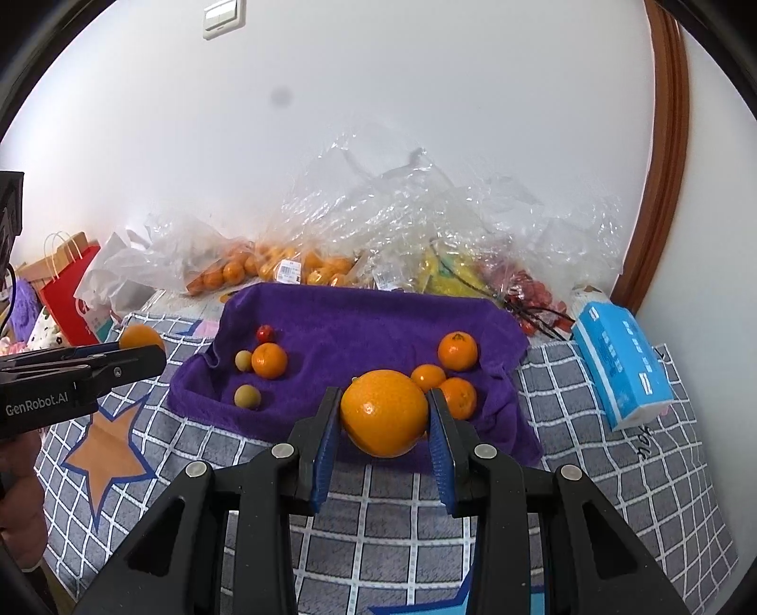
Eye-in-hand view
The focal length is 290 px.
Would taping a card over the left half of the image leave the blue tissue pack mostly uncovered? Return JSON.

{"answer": "yes"}

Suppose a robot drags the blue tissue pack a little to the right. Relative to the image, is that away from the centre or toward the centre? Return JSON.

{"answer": "away from the centre"}

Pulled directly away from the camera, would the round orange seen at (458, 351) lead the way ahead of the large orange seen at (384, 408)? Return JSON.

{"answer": "yes"}

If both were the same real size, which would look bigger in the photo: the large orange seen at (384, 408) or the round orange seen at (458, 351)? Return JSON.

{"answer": "the large orange"}

